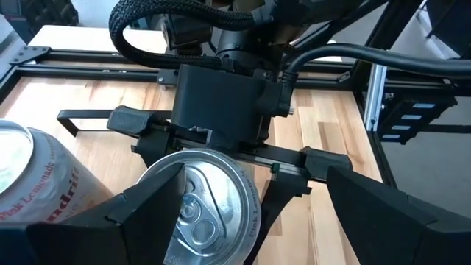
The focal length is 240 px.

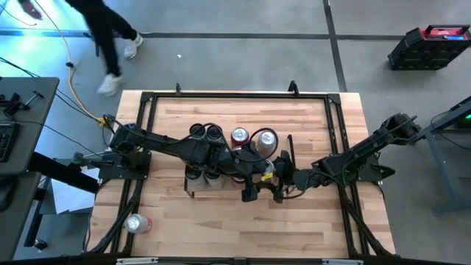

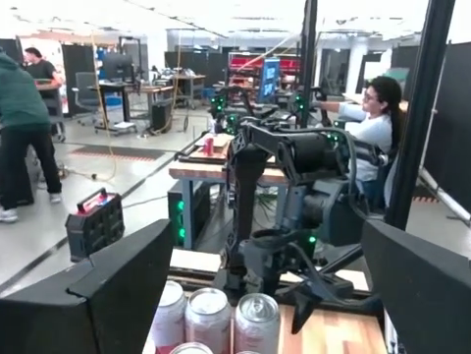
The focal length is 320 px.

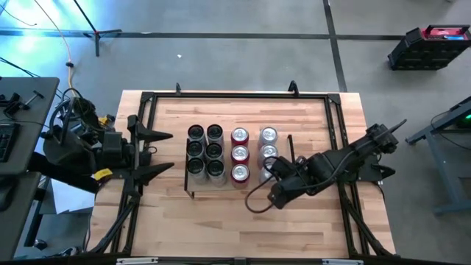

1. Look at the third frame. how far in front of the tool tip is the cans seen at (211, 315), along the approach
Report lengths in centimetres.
~24.0 centimetres
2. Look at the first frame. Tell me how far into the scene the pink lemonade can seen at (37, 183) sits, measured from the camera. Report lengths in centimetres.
~12.2 centimetres
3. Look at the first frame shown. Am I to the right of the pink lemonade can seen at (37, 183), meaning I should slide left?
Yes
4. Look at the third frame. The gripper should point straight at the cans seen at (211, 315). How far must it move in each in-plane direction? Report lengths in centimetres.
Left 5.3 centimetres, down 25.9 centimetres
